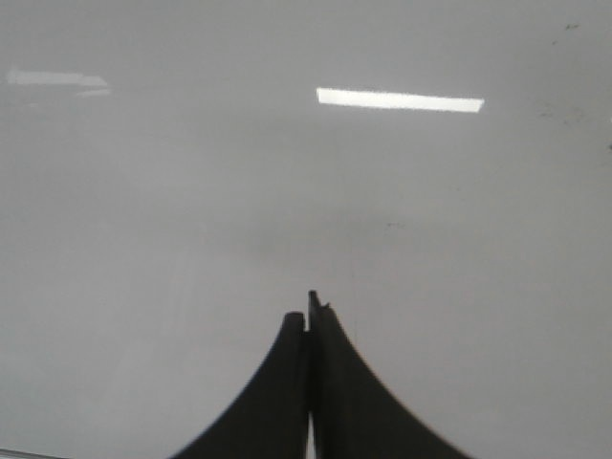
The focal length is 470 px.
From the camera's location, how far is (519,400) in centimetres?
36.6

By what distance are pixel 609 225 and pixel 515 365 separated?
12.3cm

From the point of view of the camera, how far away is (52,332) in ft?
1.320

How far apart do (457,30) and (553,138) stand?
0.097 metres

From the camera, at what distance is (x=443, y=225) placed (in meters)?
0.343

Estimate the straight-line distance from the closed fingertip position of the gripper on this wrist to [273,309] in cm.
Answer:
26.3

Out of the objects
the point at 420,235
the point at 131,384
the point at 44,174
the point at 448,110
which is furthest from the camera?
the point at 131,384

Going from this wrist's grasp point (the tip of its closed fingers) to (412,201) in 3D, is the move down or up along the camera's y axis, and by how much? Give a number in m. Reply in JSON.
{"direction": "up", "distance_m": 0.044}

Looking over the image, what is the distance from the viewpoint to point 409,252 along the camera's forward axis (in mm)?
351

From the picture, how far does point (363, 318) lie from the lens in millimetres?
368

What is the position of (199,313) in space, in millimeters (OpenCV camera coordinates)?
(-84, 77, 384)

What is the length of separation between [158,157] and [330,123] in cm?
13.3

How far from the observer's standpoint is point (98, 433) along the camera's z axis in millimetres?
421

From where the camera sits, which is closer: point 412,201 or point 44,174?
point 412,201

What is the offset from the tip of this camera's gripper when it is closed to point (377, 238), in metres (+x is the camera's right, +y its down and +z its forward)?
(0.053, -0.017, 0.236)

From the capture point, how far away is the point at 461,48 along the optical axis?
1.039ft

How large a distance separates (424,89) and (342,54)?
61mm

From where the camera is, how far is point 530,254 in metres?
0.340

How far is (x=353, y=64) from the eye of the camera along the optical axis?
32.7 cm

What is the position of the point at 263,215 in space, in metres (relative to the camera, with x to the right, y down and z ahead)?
(-0.030, -0.002, 0.359)

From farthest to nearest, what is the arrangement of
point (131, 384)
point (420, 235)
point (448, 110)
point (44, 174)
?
point (131, 384) > point (44, 174) > point (420, 235) > point (448, 110)

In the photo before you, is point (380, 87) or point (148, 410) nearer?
point (380, 87)

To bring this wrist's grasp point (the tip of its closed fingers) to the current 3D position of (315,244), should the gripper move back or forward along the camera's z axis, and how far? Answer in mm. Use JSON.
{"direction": "forward", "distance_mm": 243}

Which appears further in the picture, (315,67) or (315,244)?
(315,244)

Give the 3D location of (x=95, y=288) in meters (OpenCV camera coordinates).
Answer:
(-0.171, 0.057, 0.389)

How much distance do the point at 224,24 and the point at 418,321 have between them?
26.1 cm

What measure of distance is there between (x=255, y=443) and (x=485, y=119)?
30.7 centimetres
